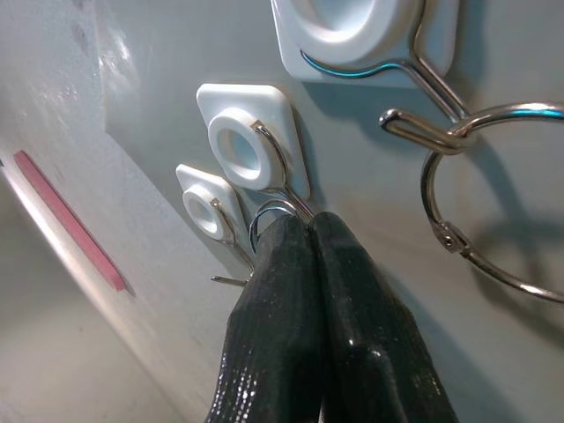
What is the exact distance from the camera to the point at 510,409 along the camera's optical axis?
0.368 ft

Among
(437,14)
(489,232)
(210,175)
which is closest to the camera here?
(437,14)

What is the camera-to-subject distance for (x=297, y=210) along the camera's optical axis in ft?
0.411

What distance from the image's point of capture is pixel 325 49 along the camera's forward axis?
0.072 meters

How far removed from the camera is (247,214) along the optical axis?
0.516 ft

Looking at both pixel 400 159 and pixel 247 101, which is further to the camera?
pixel 247 101

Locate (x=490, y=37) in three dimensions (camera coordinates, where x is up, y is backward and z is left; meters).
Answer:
(0.030, -0.061, -0.036)

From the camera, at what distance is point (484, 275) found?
8.9 cm

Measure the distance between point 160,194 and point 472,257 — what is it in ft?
0.612

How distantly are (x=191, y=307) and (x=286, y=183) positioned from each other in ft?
0.831

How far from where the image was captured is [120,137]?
0.223 meters

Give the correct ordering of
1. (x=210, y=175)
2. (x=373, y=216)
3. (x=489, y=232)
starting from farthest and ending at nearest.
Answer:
(x=210, y=175) > (x=373, y=216) > (x=489, y=232)

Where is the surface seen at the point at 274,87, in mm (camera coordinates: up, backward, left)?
(35, -103, 2)

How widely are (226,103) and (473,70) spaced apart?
7.3 centimetres

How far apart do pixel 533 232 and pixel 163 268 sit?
0.303 meters

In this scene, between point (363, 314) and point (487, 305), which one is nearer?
point (363, 314)

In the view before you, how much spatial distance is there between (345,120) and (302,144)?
0.064 feet

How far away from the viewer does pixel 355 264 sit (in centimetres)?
7.1

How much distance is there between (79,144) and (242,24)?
262 mm

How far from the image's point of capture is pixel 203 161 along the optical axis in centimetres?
16.0

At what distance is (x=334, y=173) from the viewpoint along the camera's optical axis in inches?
4.18

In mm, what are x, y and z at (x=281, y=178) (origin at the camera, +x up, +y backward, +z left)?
(10, -116, 0)

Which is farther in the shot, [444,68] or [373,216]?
[373,216]
